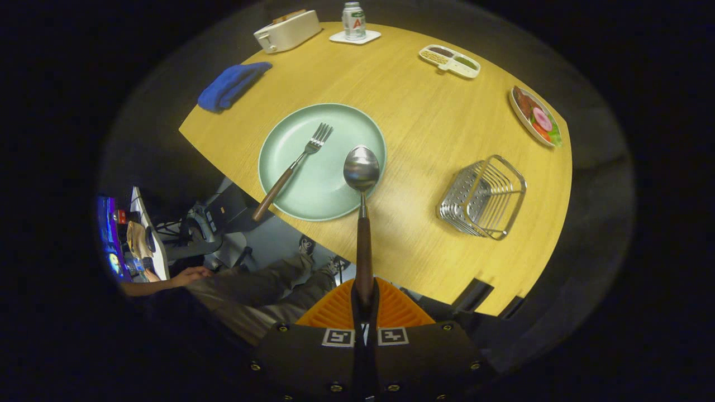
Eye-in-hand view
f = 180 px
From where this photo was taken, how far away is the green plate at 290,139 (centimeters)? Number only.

29.1

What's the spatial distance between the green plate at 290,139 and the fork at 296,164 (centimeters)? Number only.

6.6

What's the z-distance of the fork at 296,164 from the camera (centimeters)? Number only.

27.6

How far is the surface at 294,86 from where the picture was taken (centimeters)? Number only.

30.6

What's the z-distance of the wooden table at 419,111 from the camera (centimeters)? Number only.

28.8

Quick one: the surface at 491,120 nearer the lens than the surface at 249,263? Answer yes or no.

Yes.

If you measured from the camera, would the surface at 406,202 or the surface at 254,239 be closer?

surface at 406,202

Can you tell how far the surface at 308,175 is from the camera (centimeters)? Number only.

29.1

